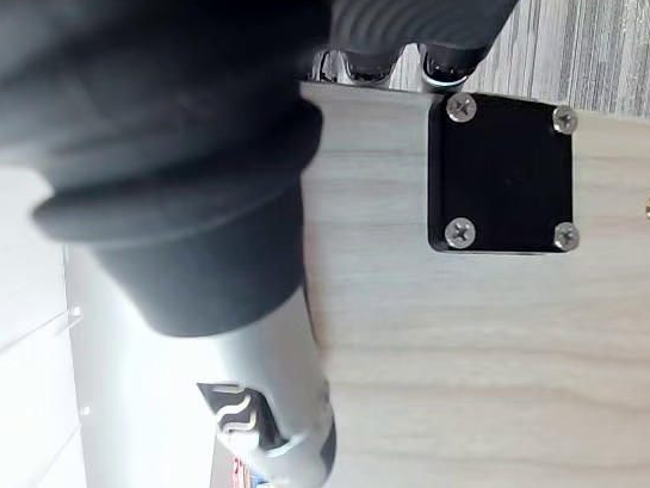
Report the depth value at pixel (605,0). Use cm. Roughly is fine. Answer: 89cm
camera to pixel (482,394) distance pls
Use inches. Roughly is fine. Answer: 5in
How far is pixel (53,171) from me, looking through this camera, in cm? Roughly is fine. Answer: 5cm
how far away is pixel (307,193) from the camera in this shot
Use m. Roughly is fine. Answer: 0.11m
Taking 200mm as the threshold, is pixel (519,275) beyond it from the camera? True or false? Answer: false
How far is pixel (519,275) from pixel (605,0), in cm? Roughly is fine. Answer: 115cm
